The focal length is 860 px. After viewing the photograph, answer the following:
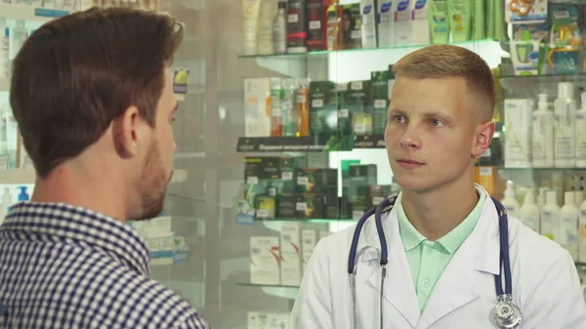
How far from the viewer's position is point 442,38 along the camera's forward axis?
4633 mm

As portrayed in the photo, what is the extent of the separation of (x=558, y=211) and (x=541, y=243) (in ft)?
6.70

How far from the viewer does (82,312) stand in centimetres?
122

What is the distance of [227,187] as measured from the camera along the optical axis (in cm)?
522

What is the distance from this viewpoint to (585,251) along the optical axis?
171 inches

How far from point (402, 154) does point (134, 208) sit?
1272mm

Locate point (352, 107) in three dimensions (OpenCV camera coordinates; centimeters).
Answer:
(34, -32, 493)

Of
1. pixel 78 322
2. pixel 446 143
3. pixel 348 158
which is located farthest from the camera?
pixel 348 158

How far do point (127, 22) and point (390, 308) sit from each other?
1.38 meters

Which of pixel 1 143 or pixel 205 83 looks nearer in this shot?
pixel 1 143

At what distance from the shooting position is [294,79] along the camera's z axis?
16.5 ft

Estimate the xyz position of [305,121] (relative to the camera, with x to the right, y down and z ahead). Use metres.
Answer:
(0.07, -0.25, 5.00)

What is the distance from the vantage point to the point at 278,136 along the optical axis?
197 inches

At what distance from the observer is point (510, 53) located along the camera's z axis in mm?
4523

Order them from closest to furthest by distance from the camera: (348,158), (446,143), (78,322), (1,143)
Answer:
(78,322)
(446,143)
(1,143)
(348,158)

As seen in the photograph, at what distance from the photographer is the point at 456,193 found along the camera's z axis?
102 inches

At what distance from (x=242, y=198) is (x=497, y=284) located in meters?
2.87

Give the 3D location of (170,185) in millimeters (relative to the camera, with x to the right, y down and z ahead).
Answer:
(-738, 124, 5180)

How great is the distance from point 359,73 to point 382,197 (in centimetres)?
73

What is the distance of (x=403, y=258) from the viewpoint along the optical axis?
2.54 m

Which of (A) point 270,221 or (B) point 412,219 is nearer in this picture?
(B) point 412,219

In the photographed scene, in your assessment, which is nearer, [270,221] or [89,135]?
[89,135]

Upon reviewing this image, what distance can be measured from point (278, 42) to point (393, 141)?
2650mm
